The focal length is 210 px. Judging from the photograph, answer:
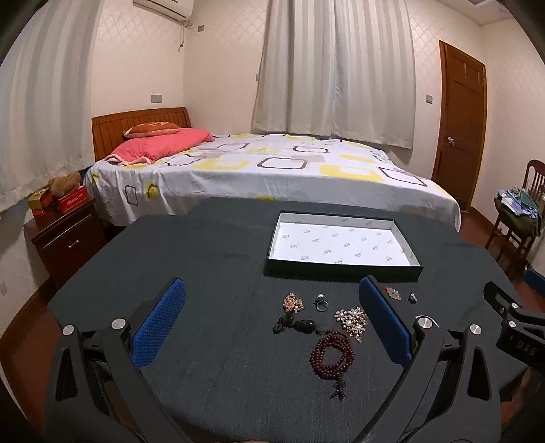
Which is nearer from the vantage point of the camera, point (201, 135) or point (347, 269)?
point (347, 269)

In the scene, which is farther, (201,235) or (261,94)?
(261,94)

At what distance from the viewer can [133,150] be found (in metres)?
1.09

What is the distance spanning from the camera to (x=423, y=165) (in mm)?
1834

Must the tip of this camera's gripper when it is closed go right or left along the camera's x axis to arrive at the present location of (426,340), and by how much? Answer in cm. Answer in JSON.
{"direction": "right", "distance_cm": 5.6}

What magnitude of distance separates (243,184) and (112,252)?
0.52 metres

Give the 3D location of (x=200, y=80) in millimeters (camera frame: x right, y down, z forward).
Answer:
(-812, -1570, 1883)

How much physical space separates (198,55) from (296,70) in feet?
3.82

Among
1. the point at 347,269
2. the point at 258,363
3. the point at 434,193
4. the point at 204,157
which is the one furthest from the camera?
the point at 204,157

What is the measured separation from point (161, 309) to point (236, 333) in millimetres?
229

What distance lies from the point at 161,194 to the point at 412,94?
2309mm

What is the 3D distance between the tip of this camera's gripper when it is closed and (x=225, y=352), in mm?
196

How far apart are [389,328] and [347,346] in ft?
0.75

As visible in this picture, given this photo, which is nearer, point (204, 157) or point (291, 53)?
point (204, 157)

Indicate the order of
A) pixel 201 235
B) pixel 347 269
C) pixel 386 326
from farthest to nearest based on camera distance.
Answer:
1. pixel 201 235
2. pixel 347 269
3. pixel 386 326

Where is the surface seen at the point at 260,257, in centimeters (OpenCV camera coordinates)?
(-2.5, 7.7, 43.5)

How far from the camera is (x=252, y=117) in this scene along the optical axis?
2.01 metres

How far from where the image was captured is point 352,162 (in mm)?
976

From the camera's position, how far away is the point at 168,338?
249 mm

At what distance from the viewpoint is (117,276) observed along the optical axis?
0.35 m

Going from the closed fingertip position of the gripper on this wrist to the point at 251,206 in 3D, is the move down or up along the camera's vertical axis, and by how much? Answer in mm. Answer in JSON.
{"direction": "up", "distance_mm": 78}

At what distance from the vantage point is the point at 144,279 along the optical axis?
1.165 ft

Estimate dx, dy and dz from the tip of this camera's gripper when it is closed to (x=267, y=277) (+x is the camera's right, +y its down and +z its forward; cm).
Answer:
(-0.9, 7.1, 25.1)

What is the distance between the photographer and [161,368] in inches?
7.99

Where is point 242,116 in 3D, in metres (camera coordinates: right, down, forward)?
(-0.318, -1.092, 2.022)

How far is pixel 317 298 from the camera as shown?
33.3 centimetres

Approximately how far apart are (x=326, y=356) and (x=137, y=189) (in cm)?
104.4
